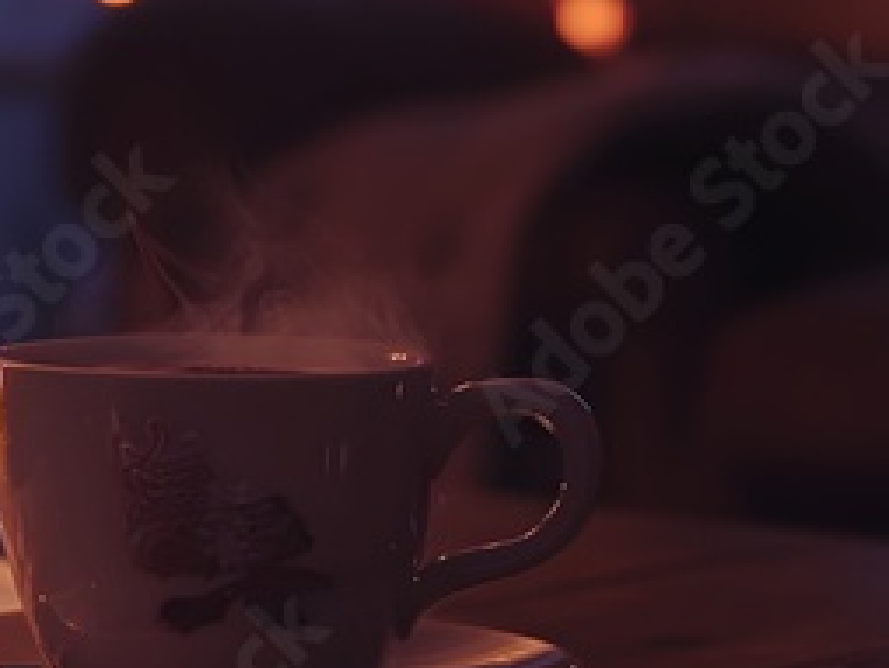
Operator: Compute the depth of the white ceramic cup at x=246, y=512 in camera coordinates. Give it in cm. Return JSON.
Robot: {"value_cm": 74.6}
